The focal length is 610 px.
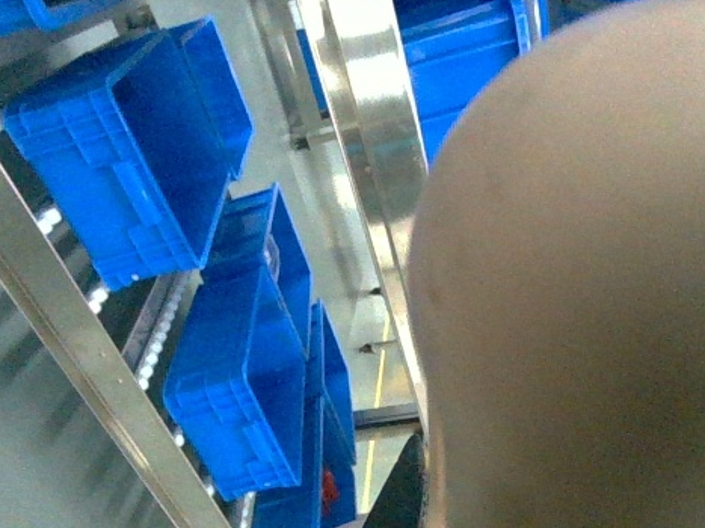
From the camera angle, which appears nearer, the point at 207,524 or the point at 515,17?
the point at 515,17

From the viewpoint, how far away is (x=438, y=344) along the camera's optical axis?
0.060 meters

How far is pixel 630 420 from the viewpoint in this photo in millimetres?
49

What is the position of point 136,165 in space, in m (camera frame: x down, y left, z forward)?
(-0.143, 0.312, 0.929)

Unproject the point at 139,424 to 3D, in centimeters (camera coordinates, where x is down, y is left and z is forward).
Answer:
(27.7, 36.3, 105.9)

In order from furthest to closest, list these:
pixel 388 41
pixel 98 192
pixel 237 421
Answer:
pixel 237 421
pixel 98 192
pixel 388 41

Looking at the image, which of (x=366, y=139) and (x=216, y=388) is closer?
(x=366, y=139)

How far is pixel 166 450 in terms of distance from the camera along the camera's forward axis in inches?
43.03

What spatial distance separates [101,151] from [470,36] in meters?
0.544

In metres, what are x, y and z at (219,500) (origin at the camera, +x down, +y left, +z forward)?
(0.507, 0.283, 1.293)

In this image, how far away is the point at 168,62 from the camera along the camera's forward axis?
49.99 inches

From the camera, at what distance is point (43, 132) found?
2.990 ft

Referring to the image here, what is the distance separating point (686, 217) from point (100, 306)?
1.144 metres

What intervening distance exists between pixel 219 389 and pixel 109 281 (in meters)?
0.264

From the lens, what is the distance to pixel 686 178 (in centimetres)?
4.6

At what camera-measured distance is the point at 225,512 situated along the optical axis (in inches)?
52.30

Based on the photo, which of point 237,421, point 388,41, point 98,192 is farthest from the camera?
point 237,421

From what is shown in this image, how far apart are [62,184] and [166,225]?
0.156m

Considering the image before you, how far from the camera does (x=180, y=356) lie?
1.194 m

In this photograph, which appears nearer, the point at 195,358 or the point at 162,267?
the point at 162,267

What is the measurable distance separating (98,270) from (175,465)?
379 mm

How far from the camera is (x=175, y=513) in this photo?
3.838ft

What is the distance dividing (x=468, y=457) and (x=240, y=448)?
3.920 feet
